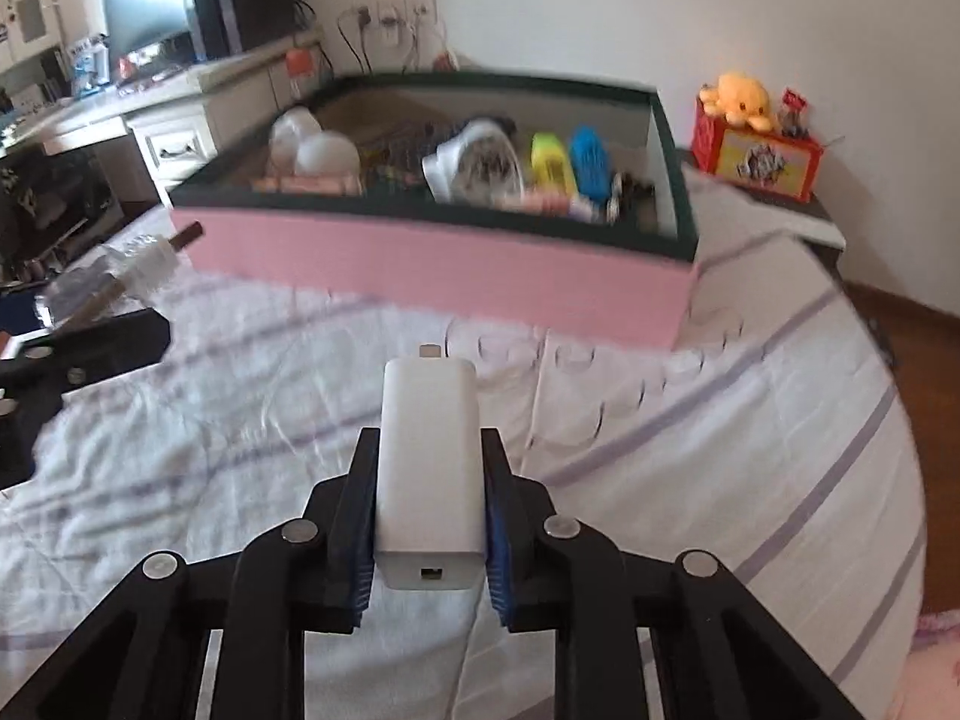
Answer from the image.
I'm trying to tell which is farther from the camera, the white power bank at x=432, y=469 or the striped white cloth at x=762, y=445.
The striped white cloth

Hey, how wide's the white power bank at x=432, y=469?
About 22 millimetres

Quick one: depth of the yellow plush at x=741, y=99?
About 795 millimetres

